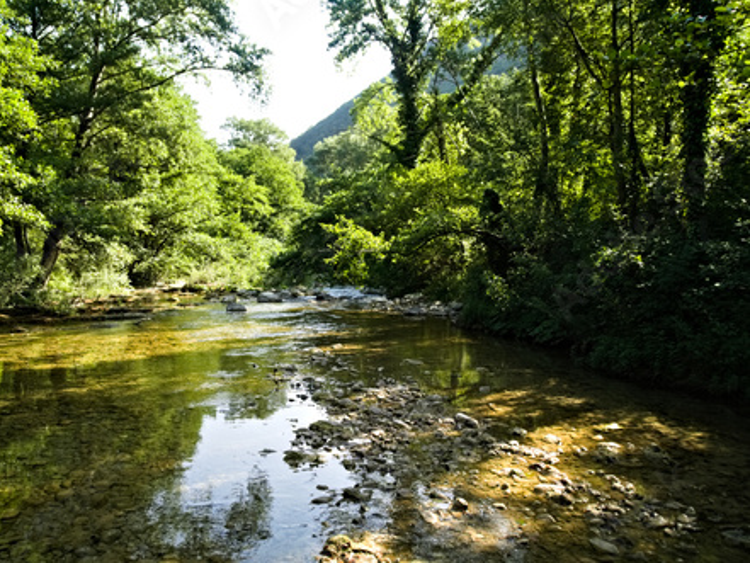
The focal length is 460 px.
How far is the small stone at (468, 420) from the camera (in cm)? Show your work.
Edges: (454, 415), (479, 427)
Real size: about 36.6 cm
Apparent size = sqrt((479 - 454)^2 + (427 - 415)^2) = 28 px
Distance from the camera = focal length * real size / apparent size = 460 * 36.6 / 28 = 601.3 cm
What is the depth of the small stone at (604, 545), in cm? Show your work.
Edges: (589, 540), (619, 551)
Real size: about 23.9 cm
Apparent size = sqrt((619 - 589)^2 + (551 - 540)^2) = 32 px
Distance from the camera = focal length * real size / apparent size = 460 * 23.9 / 32 = 343.6 cm
